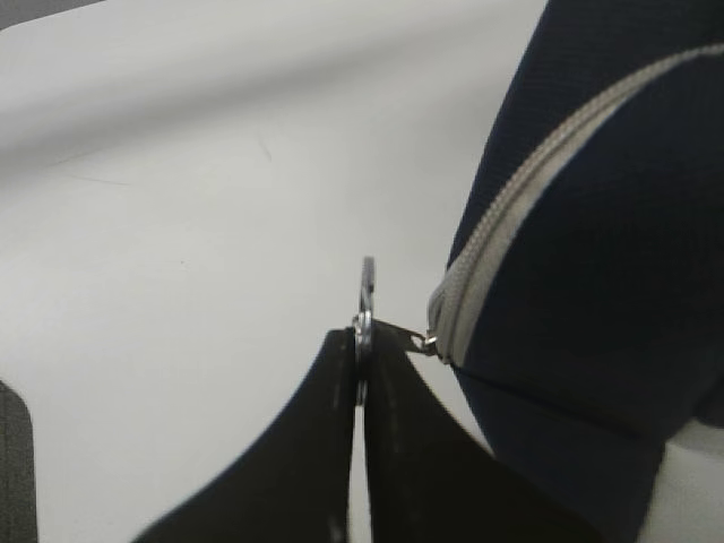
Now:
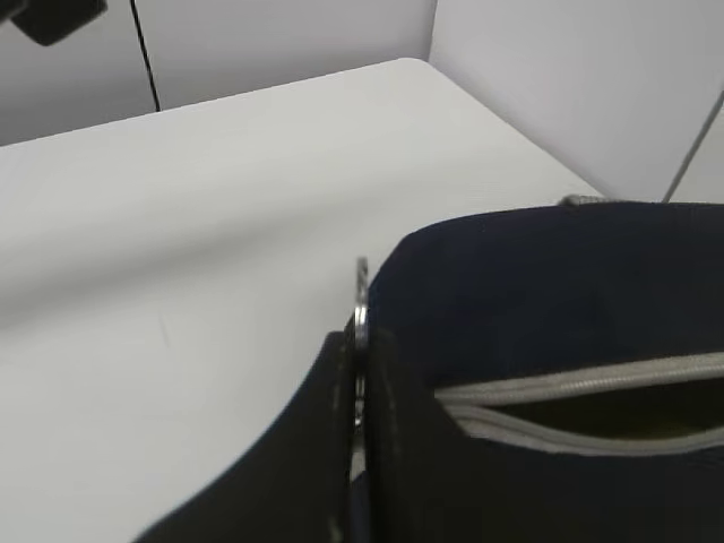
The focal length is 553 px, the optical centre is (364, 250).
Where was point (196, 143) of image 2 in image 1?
out of view
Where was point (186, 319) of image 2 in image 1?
[280, 138]
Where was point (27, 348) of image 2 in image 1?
[117, 170]
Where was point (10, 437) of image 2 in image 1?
[105, 244]
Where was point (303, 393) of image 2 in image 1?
on the gripper
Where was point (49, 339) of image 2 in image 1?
[139, 161]
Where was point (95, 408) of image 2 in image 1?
[192, 217]
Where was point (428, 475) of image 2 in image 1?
on the gripper
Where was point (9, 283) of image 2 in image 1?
[95, 117]
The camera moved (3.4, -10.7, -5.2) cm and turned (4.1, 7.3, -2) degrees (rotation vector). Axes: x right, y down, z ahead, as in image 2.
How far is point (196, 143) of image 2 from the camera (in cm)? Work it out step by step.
Match in image 1: out of view, so can't triangulate
Depth: about 61.2 cm
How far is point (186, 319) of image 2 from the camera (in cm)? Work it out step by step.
Match in image 1: (280, 138)
Lens distortion: small
Corrected for the turn = (280, 138) rotated by (-4.1, -7.3, 2) degrees = (211, 172)
Disparity in y = 172 - 319 = -147 px
Pixels from centre = 172 - 250 = -78 px
Depth = (focal length * move down - pixels from centre * move ahead) / disparity = (553 * (-10.7) - (-78) * (-5.2)) / (-147) = (-5917.1 - 405.6) / (-147) = -6322.7 / (-147) = 43.0 cm
